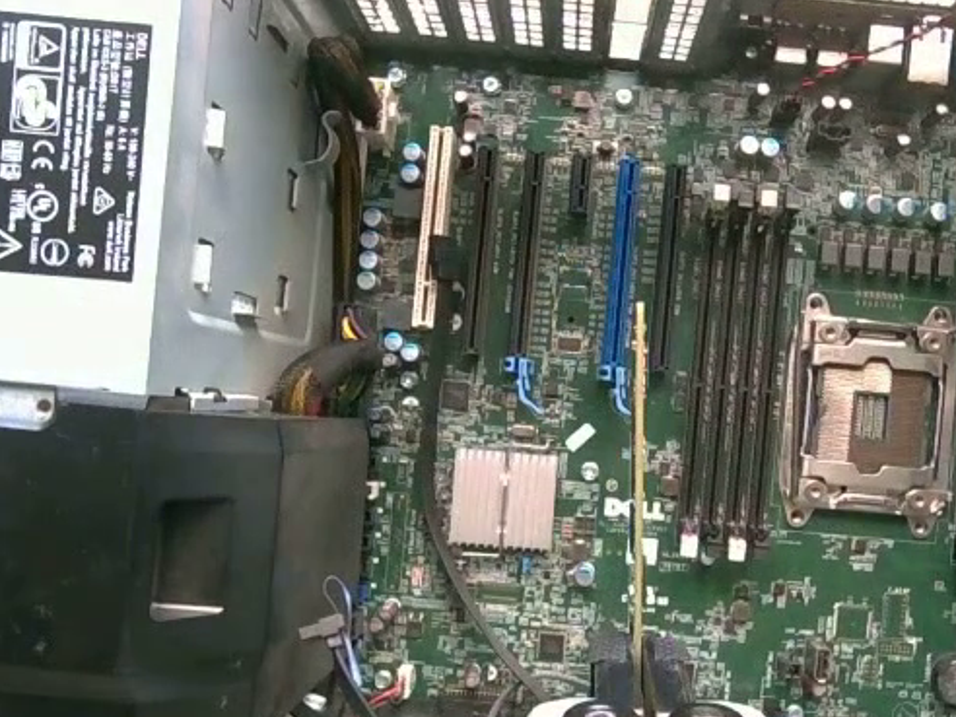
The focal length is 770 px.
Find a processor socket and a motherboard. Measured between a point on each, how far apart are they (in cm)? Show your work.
Processor socket: at (871, 385), depth ≈ 33.6 cm
Motherboard: at (811, 239), depth ≈ 33.9 cm
Gap across the image ≈ 7.0 cm
Depth gap = 33.9 - 33.6 = 0.3 cm
Straight-line distance = sqrt(gap across the image^2 + depth gap^2) = sqrt(7.0^2 + 0.3^2) = 7.0 cm
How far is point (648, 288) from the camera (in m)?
0.338
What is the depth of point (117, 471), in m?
0.187
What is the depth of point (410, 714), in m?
0.336
